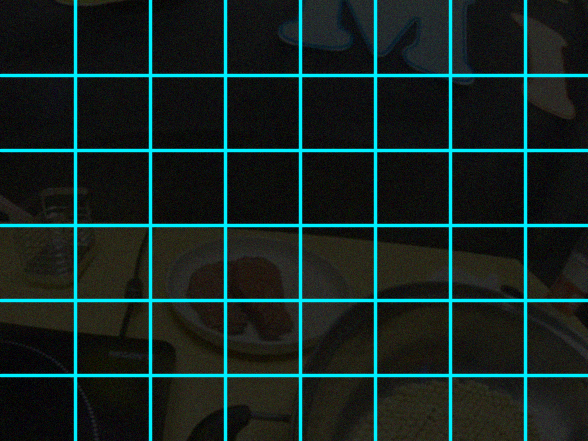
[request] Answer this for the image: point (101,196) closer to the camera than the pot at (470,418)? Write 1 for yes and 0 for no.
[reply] 0
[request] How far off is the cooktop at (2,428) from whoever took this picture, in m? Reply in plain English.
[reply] The cooktop at (2,428) lies at roughly 0.113 meters from the camera.
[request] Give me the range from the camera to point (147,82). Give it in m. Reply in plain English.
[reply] The scene depth at point (147,82) is 0.467 meters.
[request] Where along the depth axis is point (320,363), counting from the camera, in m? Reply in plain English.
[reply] The z-distance from the camera to point (320,363) is 0.149 meters.
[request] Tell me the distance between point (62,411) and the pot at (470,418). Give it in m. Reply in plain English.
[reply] The vector from point (62,411) to the pot at (470,418) has a length of 0.281 meters.
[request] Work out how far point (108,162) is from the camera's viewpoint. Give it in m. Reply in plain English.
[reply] As far as I can tell, point (108,162) is 0.511 meters from the camera.
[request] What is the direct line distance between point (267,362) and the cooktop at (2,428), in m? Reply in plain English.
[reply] The distance of point (267,362) from the cooktop at (2,428) is about 0.238 meters.
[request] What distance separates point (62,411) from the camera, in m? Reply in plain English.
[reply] The range from the camera to point (62,411) is 0.144 meters.
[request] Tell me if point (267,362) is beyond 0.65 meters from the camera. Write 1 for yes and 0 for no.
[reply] 0
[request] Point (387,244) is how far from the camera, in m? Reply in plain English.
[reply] Point (387,244) sits 0.608 meters from the camera.
